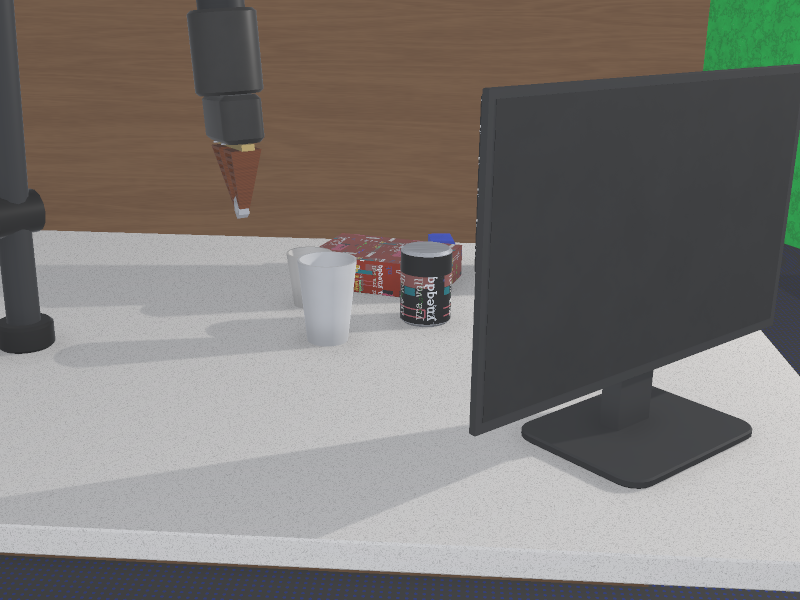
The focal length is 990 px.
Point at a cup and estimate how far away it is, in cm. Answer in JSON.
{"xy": [327, 295], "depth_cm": 130.7}
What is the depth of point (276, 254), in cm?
178.1
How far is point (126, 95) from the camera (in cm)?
195.8
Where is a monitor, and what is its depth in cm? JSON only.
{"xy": [626, 256], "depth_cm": 98.8}
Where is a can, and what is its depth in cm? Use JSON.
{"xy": [425, 283], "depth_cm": 139.3}
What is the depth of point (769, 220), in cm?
115.0
